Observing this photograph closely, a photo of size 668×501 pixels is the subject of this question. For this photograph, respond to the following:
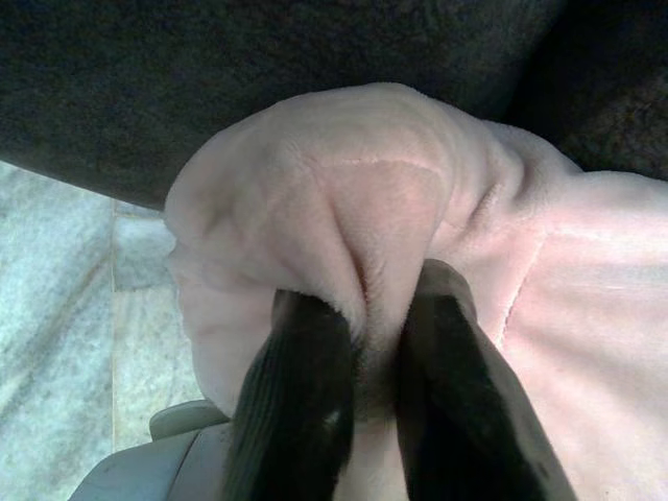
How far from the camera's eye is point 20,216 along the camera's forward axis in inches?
20.82

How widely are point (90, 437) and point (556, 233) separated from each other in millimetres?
543

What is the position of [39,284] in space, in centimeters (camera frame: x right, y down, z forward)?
(-36.5, 4.6, 51.5)

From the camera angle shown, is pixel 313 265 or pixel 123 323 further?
pixel 123 323

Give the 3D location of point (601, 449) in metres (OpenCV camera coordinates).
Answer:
(0.068, 0.052, 0.106)

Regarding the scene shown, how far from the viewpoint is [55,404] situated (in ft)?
1.583

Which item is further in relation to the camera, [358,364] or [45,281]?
[45,281]

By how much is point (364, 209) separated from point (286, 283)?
1.7 cm

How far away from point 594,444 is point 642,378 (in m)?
0.021

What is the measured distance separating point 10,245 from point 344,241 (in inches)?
24.18

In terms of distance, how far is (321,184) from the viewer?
0.208 feet

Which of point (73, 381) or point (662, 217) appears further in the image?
point (73, 381)

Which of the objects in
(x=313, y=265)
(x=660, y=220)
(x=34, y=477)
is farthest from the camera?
(x=34, y=477)

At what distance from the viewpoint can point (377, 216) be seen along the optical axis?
6.3cm

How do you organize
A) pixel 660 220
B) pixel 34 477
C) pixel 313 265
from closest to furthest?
pixel 313 265
pixel 660 220
pixel 34 477

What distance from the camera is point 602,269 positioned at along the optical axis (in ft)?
0.343

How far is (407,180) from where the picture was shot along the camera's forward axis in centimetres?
6.6

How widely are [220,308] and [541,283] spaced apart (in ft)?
0.264

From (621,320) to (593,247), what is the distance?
0.071ft

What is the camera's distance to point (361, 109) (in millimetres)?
71

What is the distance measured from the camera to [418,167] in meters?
0.068

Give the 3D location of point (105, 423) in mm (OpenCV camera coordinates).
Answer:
(-260, 200, 474)

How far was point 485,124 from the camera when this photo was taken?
0.105 meters
